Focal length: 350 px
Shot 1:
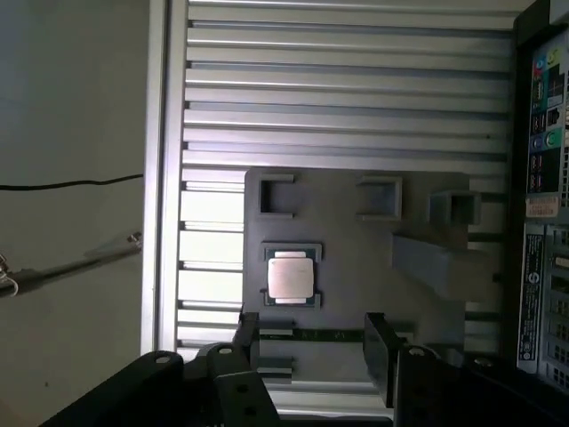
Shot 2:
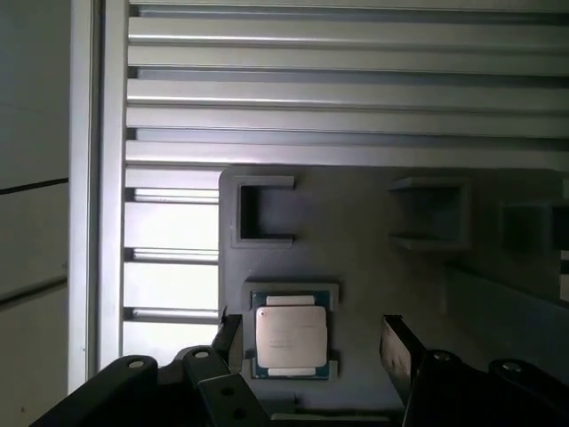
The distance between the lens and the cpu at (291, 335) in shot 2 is 0.21 m.
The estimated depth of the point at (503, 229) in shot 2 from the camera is 0.22 m.
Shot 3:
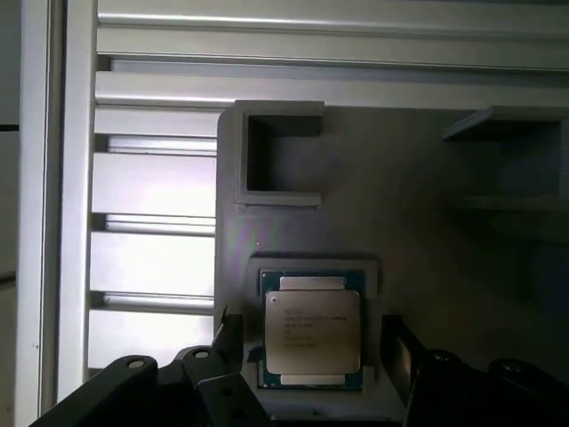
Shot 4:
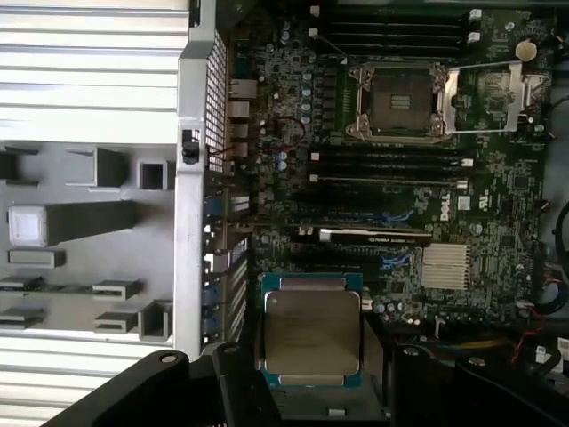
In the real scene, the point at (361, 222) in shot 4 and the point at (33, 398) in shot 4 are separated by 0.43 m, point to point.
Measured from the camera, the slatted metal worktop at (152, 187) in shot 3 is 0.17 m away.
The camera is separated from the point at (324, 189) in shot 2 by 0.22 m.
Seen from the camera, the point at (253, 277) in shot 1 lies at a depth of 0.34 m.
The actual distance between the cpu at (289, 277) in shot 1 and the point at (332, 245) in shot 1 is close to 0.05 m.
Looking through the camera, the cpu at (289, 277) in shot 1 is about 0.33 m away.
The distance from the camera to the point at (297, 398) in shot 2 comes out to 0.22 m.
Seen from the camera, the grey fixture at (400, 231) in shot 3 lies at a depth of 0.17 m.
